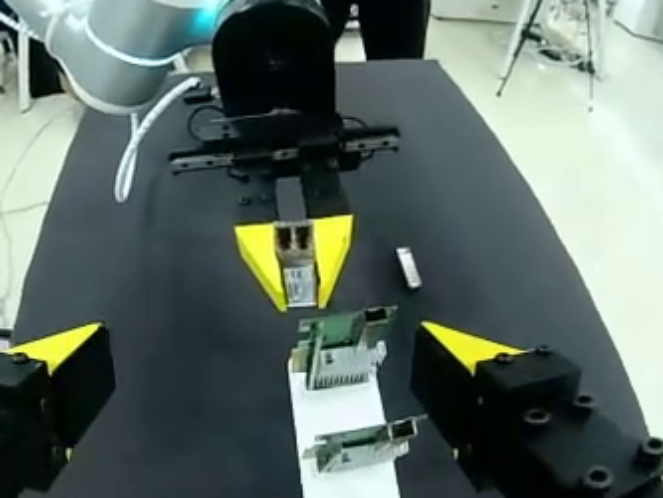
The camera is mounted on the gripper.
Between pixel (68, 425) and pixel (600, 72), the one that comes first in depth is pixel (68, 425).
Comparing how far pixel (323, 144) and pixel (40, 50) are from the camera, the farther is pixel (40, 50).
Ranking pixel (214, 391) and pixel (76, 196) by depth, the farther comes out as pixel (76, 196).
